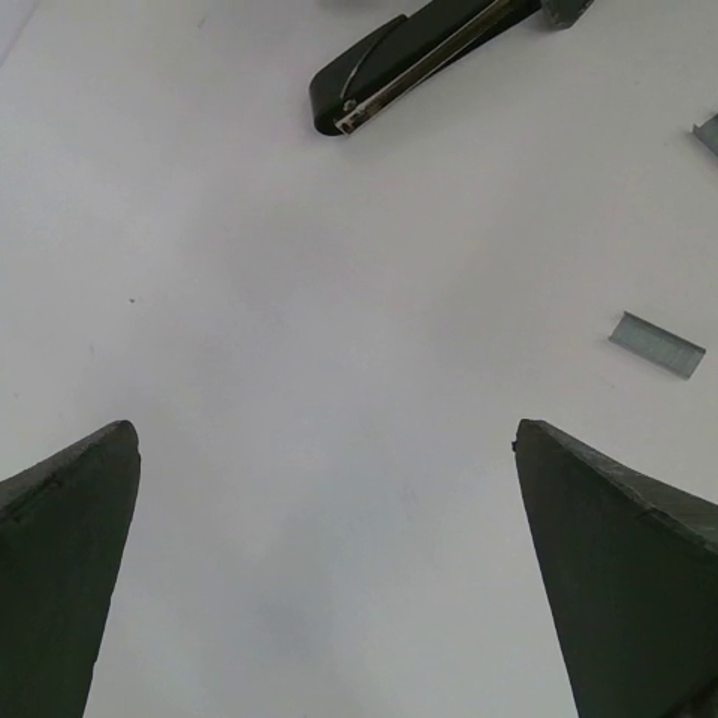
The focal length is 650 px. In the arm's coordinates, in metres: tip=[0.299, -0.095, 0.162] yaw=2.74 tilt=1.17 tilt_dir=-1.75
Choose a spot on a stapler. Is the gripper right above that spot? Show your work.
Stapler: at (412, 48)
Going straight down, the gripper lands at: (492, 476)
Error right in the image: about -0.018 m
Error up in the image: about 0.201 m
Image right, in the arm's axes = (cos(yaw), sin(yaw)) = (cos(2.74), sin(2.74)) = (-0.920, 0.391)
Image up, in the arm's axes = (-sin(yaw), cos(yaw)) = (-0.391, -0.920)
Move = error right * image right + error up * image up = -0.018 * (-0.920, 0.391) + 0.201 * (-0.391, -0.920) = (-0.062, -0.192) m
Goal = tip + move = (0.299, -0.095) + (-0.062, -0.192) = (0.237, -0.287) m
Length of the move = sqrt((-0.062)^2 + (-0.192)^2) = 0.202 m
Lined up (within 0.02 m)? 0.202 >= 0.02, so no
